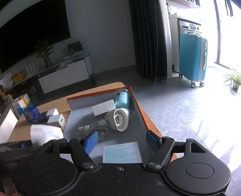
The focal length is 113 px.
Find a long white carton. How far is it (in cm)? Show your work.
Pixel: (104, 108)
Edge pixels: (92, 111), (114, 103)
Apparent size = sqrt((114 - 92)^2 + (111 - 103)^2) = 23 px
Physical size: about 5.6 cm
Depth = focal length * physical size / apparent size = 113 * 5.6 / 23 = 27.5 cm
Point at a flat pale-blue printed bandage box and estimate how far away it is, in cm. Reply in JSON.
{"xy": [122, 152], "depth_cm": 18.0}
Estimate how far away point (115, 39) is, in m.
1.433
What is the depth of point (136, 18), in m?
1.092
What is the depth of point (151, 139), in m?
0.105
